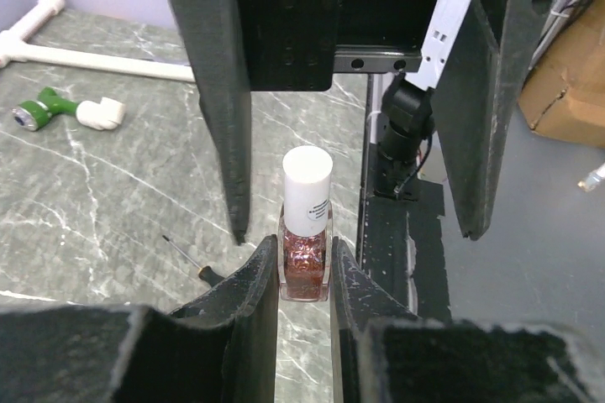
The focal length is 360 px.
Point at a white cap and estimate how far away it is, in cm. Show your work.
Pixel: (306, 159)
Opposite edges: (285, 191), (328, 191)
Size in pixels = 328 − 285 = 43 px
Real size ≈ 1.4 cm
Depth = focal length × real size / size in pixels = 360 × 1.4 / 43 = 11.7 cm
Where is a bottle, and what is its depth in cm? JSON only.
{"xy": [306, 210], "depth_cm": 11.6}
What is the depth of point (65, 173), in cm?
50.0
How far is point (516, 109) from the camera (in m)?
0.766
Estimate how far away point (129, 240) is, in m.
0.454
